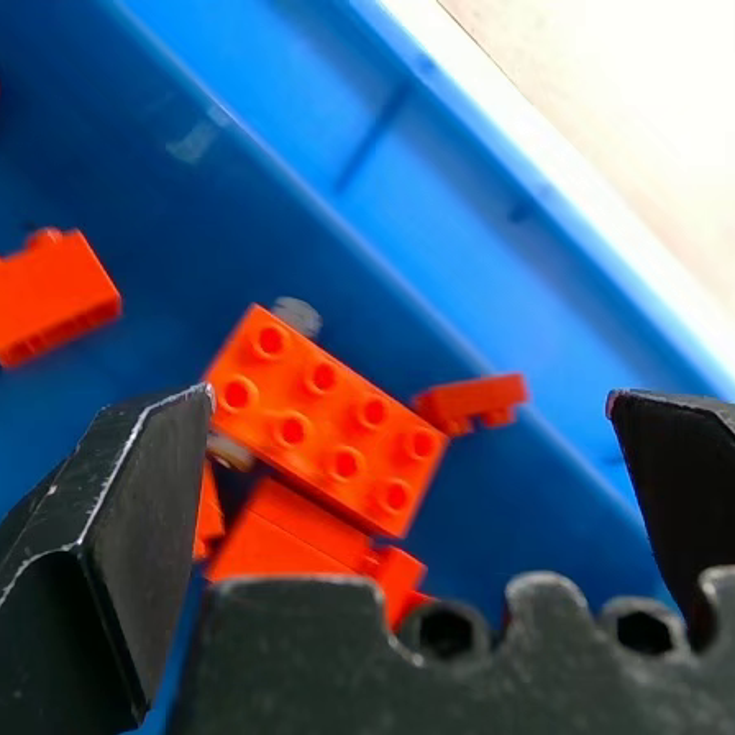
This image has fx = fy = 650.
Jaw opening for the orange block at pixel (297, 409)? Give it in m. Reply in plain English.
Roughly 0.029m.
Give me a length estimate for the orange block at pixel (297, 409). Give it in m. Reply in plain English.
close to 0.059m
